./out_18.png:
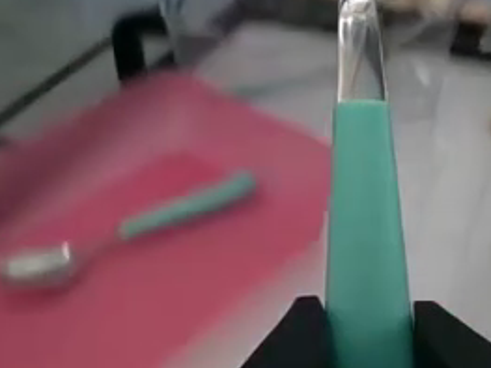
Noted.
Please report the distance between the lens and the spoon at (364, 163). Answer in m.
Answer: 0.11
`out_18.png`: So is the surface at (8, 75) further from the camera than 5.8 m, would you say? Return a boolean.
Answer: False
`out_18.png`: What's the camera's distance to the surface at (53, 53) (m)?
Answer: 2.51
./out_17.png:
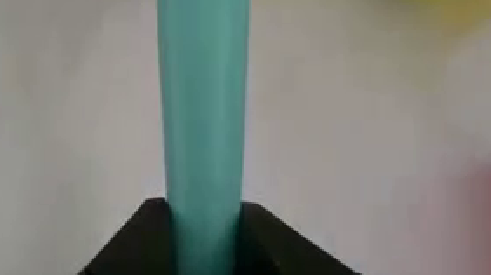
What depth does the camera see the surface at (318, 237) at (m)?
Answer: 0.22
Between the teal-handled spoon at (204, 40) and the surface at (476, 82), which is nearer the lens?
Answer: teal-handled spoon at (204, 40)
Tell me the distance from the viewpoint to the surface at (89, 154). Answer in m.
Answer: 0.20
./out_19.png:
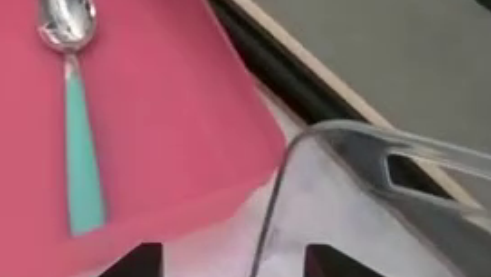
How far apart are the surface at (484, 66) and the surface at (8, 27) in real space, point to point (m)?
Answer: 1.47
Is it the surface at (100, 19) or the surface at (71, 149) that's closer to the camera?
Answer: surface at (71, 149)
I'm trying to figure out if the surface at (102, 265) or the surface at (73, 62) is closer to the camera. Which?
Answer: surface at (102, 265)
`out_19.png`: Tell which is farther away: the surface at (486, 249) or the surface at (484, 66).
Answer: surface at (484, 66)
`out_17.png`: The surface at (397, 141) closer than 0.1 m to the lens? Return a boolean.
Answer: False
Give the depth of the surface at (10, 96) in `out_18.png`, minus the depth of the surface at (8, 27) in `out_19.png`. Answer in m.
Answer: 1.88
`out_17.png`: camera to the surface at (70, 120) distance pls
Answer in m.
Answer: 0.20
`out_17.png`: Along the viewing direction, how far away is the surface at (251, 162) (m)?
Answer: 0.22
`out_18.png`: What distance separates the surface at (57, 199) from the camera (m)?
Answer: 0.47
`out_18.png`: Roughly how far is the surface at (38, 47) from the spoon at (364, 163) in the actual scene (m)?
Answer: 2.63
